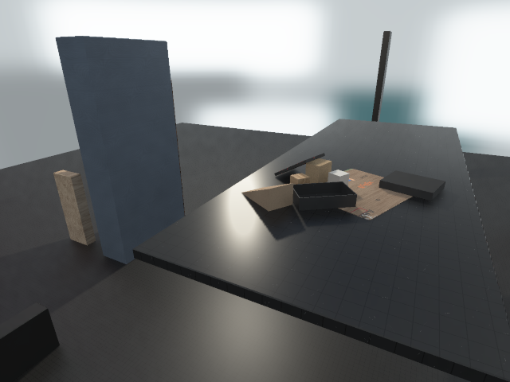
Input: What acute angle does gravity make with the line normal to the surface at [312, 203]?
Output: Roughly 90°
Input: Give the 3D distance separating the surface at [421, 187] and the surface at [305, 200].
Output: Roughly 39.4cm
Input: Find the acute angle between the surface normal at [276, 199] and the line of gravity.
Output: Roughly 90°
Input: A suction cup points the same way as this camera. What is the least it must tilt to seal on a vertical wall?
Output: Roughly 23°
